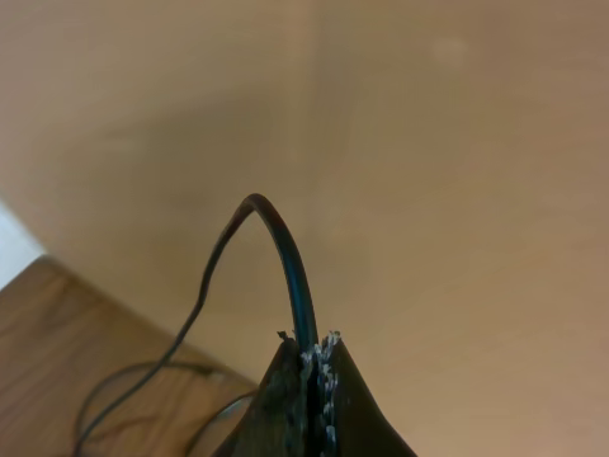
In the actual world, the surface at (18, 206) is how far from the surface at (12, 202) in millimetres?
8 mm.
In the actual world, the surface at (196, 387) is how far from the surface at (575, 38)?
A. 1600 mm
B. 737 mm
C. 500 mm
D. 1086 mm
C
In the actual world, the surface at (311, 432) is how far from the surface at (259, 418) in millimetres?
9 mm.
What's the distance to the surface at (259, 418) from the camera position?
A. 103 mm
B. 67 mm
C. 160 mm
B
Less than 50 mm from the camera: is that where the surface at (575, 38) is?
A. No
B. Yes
A
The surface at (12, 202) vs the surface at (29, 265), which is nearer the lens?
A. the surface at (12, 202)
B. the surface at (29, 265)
A
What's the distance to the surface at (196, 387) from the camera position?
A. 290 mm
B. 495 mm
B
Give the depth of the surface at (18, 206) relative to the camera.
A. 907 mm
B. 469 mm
B
